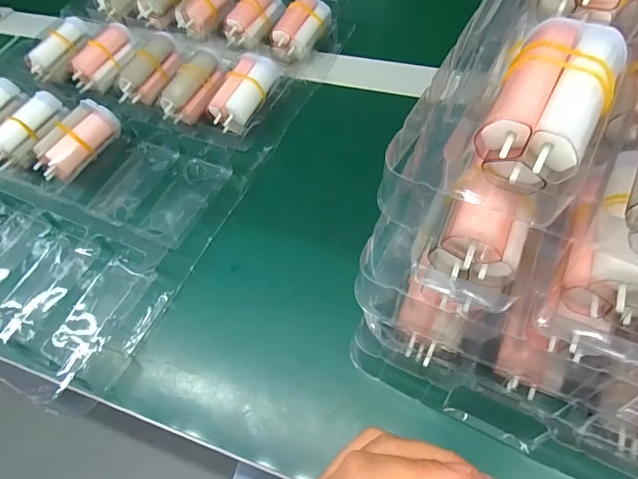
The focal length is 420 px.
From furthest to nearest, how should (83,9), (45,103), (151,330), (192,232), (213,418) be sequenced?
(83,9) → (45,103) → (192,232) → (151,330) → (213,418)

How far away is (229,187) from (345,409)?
17.7 centimetres

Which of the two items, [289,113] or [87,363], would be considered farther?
[289,113]

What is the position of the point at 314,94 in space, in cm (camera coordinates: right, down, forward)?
(-0.4, -12.4, 36.2)

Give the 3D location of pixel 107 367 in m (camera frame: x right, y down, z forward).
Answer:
(-0.128, 0.077, 0.254)

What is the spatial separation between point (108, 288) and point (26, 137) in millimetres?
150

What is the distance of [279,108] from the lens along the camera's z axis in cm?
35.5

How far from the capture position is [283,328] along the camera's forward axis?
263 mm

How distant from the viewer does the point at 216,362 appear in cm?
25.4

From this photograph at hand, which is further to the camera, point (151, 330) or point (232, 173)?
point (232, 173)

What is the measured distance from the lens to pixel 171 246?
0.965 ft

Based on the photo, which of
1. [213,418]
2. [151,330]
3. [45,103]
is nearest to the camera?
[213,418]

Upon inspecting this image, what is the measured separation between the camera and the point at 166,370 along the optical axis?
0.25 metres

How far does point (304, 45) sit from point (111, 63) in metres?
0.17

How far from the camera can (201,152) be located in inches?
13.35

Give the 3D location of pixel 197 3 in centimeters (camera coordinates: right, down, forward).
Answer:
(-11.5, -22.1, 39.6)

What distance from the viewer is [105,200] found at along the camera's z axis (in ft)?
1.05

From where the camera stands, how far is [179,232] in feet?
0.99

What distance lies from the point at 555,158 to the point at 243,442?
20.6 centimetres

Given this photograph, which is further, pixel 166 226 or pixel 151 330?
pixel 166 226

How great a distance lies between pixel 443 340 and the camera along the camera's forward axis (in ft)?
0.72

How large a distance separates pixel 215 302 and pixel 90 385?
8.5cm
